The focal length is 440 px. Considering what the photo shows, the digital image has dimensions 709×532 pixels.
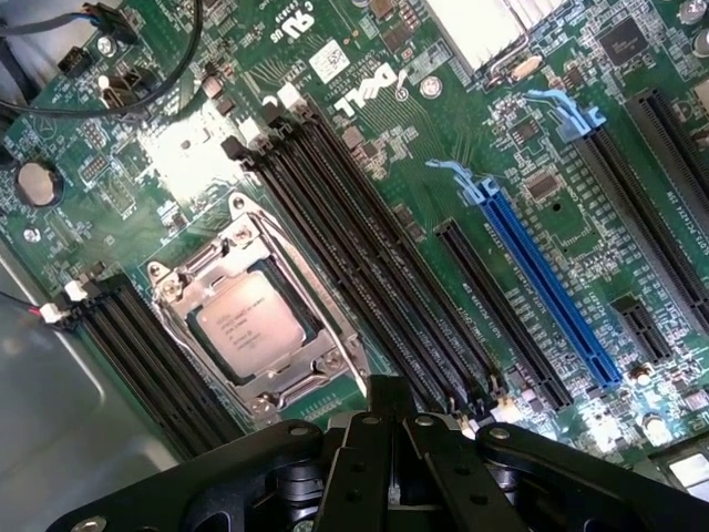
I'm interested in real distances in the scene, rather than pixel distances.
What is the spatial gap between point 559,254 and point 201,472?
15.0 centimetres

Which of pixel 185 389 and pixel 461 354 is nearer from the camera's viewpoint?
pixel 461 354

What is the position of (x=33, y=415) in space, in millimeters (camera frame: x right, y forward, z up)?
(-143, 192, -64)

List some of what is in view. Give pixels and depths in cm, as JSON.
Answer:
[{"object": "motherboard", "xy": [442, 144], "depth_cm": 17.2}]

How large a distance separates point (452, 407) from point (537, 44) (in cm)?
14.7

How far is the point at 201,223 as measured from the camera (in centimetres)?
20.0

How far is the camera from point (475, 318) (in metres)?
0.186

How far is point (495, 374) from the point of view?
185mm

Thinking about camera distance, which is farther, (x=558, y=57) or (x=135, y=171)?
(x=135, y=171)

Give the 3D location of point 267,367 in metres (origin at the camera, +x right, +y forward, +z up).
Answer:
(-0.040, 0.203, -0.045)

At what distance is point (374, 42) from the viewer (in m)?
0.168

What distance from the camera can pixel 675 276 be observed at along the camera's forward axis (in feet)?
0.522

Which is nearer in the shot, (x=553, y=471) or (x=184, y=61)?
(x=553, y=471)

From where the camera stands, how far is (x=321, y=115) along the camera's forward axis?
0.579 feet

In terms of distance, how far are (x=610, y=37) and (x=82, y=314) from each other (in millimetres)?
257

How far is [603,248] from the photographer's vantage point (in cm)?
17.0

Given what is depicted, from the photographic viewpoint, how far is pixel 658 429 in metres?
0.181

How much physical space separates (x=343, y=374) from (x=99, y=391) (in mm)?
130
